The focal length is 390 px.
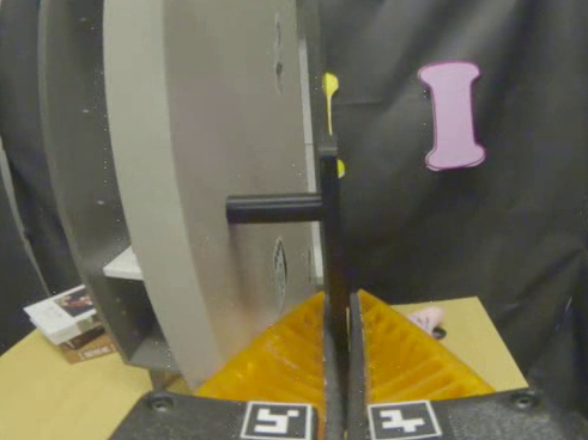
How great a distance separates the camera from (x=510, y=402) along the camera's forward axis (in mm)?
62

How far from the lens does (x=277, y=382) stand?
9.1 centimetres

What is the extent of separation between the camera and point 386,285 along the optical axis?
0.99 m

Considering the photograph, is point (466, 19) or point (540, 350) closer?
point (466, 19)

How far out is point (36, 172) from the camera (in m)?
0.97

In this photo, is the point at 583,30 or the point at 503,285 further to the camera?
the point at 503,285

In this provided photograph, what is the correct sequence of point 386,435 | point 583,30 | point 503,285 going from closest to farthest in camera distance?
point 386,435
point 583,30
point 503,285

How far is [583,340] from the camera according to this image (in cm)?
93.5

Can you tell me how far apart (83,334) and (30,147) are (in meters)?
0.63

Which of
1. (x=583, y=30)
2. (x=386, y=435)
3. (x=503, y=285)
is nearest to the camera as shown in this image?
(x=386, y=435)

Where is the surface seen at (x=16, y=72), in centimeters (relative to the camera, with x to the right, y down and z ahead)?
(-85.3, -44.6, 87.6)

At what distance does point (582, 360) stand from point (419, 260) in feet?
2.38

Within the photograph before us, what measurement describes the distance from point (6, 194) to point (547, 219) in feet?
5.15

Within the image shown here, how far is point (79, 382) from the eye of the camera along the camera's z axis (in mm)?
688

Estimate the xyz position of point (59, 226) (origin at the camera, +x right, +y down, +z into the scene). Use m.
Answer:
(-0.694, 0.053, 1.018)

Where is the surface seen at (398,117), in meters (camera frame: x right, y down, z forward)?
(0.231, -0.258, 0.823)

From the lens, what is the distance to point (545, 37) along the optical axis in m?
0.71

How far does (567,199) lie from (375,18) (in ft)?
2.38

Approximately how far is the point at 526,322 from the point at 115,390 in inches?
43.42

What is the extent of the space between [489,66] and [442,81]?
12.5 cm

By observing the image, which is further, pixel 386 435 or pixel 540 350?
pixel 540 350

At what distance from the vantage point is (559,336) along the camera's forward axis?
1025 millimetres

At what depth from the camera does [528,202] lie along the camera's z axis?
0.87m
